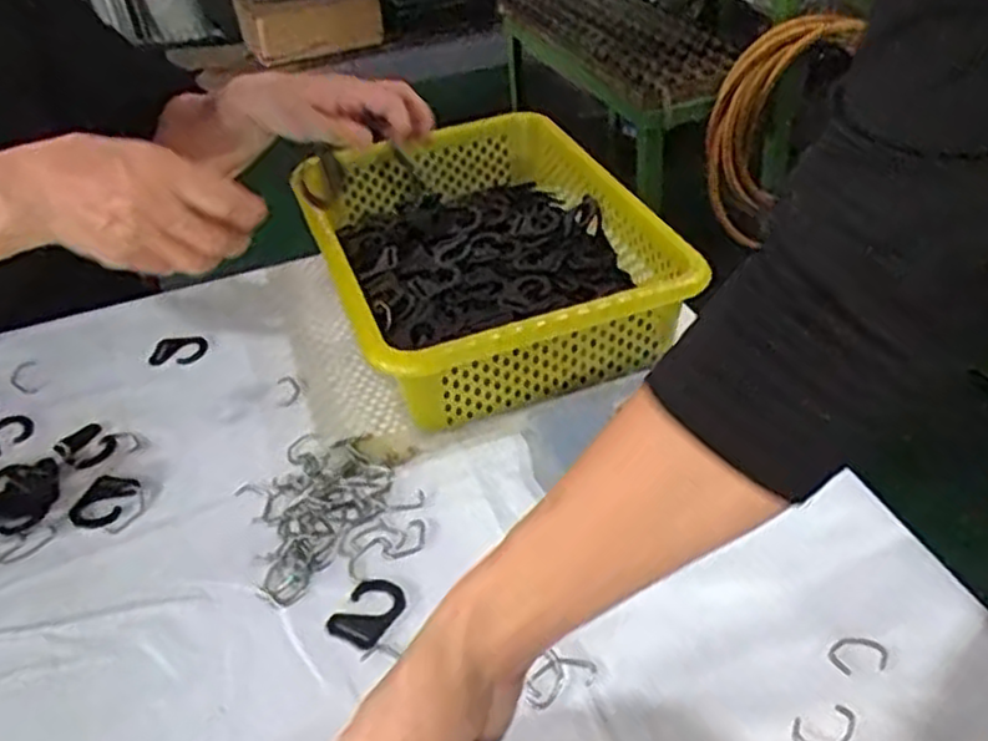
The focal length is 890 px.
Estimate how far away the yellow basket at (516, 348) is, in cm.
75.8
